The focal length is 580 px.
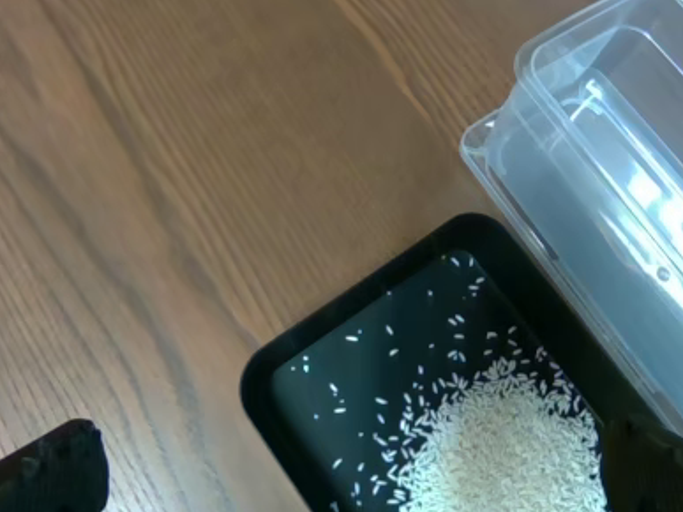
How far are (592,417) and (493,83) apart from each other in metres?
0.248

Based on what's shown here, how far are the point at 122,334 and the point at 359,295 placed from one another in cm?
14.4

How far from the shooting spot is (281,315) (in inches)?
14.07

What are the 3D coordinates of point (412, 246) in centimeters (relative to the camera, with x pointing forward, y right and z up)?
(37.9, 4.7, 0.7)

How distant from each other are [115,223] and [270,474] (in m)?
0.181

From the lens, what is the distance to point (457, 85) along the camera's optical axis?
0.429 m

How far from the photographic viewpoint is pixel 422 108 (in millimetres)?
418

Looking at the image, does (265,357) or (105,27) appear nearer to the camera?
(265,357)

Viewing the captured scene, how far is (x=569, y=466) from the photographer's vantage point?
0.346m

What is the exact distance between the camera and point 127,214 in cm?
36.7

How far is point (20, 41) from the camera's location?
39.7 centimetres

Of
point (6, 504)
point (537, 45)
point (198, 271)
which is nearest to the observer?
point (6, 504)

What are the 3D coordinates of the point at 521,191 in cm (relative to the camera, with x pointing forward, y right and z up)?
(38.9, 12.3, 4.4)

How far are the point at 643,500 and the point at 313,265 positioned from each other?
299 mm

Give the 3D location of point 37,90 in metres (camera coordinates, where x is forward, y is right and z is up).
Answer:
(0.387, -0.205, 0.112)

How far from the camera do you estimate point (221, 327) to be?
1.149 ft

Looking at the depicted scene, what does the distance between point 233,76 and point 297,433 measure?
247mm

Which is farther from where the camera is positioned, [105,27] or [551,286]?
[105,27]

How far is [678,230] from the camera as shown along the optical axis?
40.8 cm

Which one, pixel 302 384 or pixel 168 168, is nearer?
pixel 302 384

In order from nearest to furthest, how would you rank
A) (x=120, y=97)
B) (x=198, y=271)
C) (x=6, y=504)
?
(x=6, y=504) → (x=198, y=271) → (x=120, y=97)

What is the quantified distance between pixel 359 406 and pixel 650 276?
7.10 inches

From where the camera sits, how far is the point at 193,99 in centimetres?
39.8
